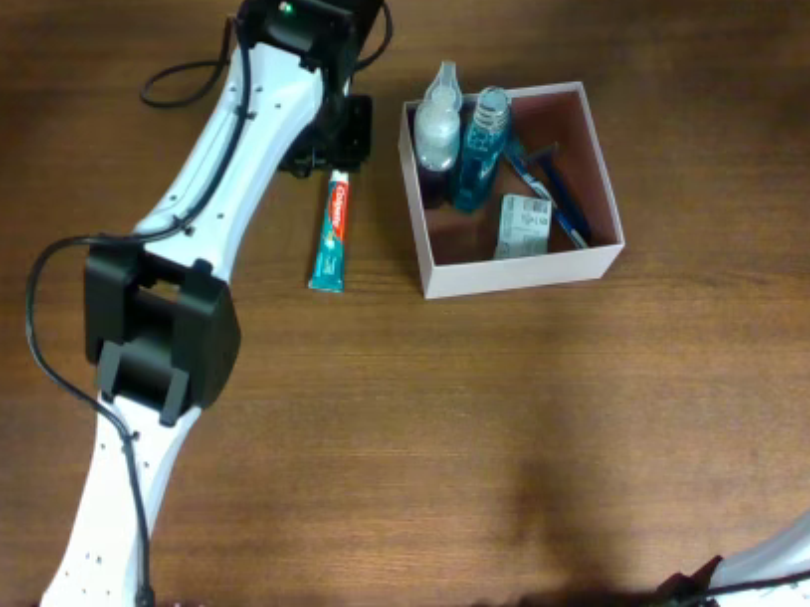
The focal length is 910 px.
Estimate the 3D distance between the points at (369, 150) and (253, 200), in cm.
22.0
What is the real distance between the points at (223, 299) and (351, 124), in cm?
31.0
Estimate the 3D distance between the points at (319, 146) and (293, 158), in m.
0.030
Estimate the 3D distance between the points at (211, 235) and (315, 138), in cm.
23.3
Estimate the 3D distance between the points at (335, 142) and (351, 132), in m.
0.023
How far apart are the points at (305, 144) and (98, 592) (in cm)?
39.6
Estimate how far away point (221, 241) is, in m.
0.580
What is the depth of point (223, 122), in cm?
61.5
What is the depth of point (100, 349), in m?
0.617
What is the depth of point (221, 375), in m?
0.627
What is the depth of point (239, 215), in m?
0.602
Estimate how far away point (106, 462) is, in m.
0.635
